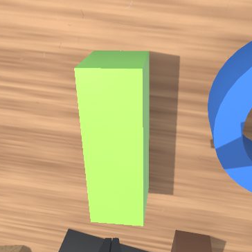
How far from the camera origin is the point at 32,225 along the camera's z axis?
0.341 meters

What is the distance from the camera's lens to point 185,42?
23.2 centimetres

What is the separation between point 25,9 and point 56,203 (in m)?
0.190

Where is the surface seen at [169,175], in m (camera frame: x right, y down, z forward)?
(0.041, 0.046, 0.285)

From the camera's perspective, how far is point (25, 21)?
244 mm

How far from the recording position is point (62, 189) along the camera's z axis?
31.2cm

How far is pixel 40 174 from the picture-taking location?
12.11 inches

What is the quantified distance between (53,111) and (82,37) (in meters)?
0.071

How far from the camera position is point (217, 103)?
0.681 feet

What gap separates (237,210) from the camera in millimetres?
291

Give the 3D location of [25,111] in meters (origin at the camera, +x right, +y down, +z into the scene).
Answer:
(-0.090, -0.013, 0.279)

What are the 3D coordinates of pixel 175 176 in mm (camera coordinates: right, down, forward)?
(46, 47, 285)

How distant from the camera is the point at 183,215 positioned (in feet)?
0.995

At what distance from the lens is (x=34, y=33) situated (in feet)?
0.810
